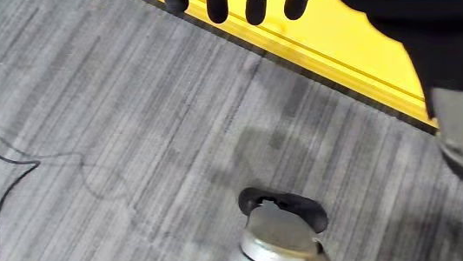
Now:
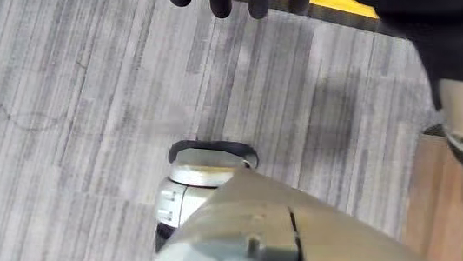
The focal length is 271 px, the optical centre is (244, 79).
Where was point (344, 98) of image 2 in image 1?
[427, 214]
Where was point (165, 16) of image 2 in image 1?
[260, 88]
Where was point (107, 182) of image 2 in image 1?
[171, 235]
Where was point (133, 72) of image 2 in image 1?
[221, 133]
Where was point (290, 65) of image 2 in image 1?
[374, 164]
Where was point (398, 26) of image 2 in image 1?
on the gripper
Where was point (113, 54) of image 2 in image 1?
[207, 112]
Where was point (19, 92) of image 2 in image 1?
[119, 127]
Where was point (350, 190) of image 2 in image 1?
out of view
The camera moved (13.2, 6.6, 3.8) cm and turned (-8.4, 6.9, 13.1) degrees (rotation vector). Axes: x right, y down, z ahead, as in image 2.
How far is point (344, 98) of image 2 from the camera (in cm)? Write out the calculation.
In image 1: (427, 214)
Lens distortion: small
Corrected for the turn = (427, 214) rotated by (8.4, -6.9, -13.1) degrees = (394, 125)
Disparity in x = 394 - 344 = 50 px
Pixels from centre = 394 - 244 = 150 px
Depth = (focal length * move right - pixels from centre * move ahead) / disparity = (271 * 13.2 - 150 * 3.8) / 50 = (3577.2 - 570) / 50 = 3007.2 / 50 = 60.1 cm
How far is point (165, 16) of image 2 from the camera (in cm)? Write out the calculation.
In image 1: (260, 88)
Lens distortion: small
Corrected for the turn = (260, 88) rotated by (8.4, -6.9, -13.1) degrees = (225, 48)
Disparity in x = 225 - 165 = 60 px
Pixels from centre = 225 - 244 = -19 px
Depth = (focal length * move right - pixels from centre * move ahead) / disparity = (271 * 13.2 - (-19) * 3.8) / 60 = (3577.2 - (-72.2)) / 60 = 3649.4 / 60 = 60.8 cm
